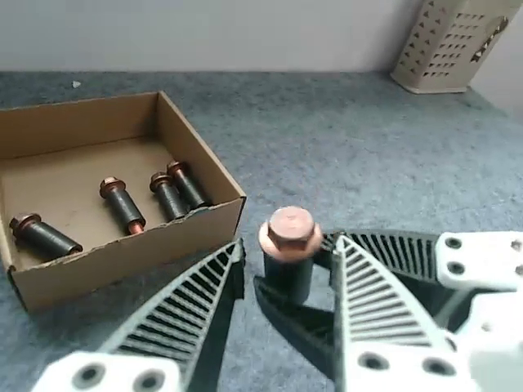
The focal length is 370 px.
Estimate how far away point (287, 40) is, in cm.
52.4
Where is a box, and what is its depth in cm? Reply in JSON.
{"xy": [60, 147], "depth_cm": 32.0}
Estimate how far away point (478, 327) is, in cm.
10.6
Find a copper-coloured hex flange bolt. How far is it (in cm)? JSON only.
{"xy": [126, 211], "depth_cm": 27.9}
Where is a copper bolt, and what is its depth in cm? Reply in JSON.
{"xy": [109, 183], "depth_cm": 29.0}
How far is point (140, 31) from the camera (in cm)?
43.3
